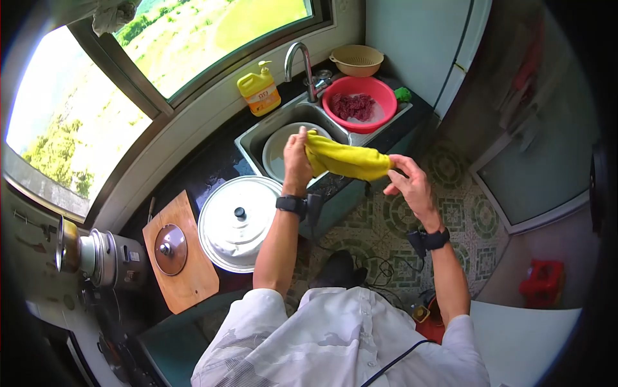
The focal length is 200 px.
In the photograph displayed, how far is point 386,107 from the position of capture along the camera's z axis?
0.81 meters

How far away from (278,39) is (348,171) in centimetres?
65.3

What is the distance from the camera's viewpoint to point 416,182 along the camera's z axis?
1.131 ft

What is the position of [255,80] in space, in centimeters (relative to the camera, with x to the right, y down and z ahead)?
(-19.7, -43.4, 69.2)

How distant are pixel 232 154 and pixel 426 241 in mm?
805

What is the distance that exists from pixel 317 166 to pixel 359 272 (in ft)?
3.42

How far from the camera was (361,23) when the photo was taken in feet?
2.54

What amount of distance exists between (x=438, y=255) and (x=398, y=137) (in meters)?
0.60

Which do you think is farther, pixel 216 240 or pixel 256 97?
pixel 256 97

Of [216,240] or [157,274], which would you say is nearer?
[216,240]

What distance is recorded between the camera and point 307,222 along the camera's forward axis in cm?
42.2

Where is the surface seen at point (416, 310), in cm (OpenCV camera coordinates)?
(66.2, 72.3, 86.5)

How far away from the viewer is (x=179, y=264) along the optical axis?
0.65 m

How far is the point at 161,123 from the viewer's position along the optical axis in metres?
0.64

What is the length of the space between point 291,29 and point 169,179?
2.913ft

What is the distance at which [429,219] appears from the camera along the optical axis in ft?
1.06

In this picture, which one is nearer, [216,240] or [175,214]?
[216,240]

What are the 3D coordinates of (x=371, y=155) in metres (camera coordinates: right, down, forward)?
(0.149, -0.075, 0.424)

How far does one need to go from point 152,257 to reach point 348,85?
1229 mm

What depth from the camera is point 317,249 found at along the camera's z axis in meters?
1.39

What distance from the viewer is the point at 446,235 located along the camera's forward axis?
0.31 metres
